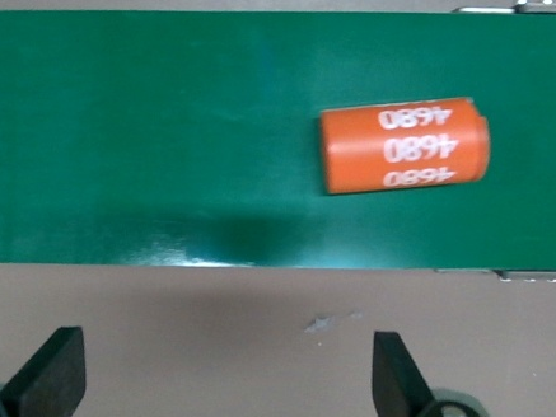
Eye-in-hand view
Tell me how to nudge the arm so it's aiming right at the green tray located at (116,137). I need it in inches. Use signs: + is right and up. (-2.9, 2.4)
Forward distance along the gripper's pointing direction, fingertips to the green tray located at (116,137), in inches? 5.1
